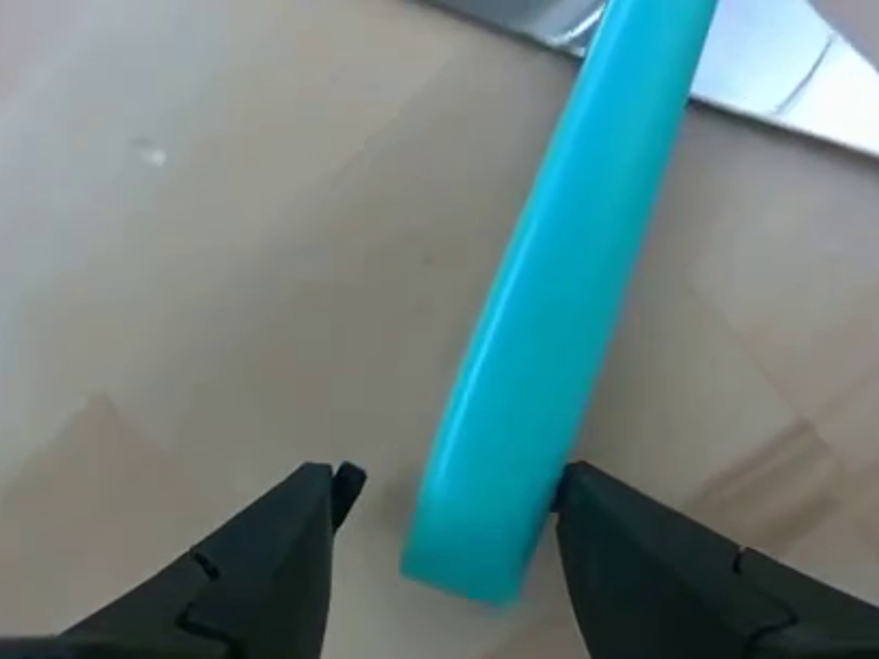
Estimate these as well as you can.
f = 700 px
Question: Check whether the end effector's approach axis comes within 2 inches of the teal handle at (561, 278). Format: JSON
Answer: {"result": true}

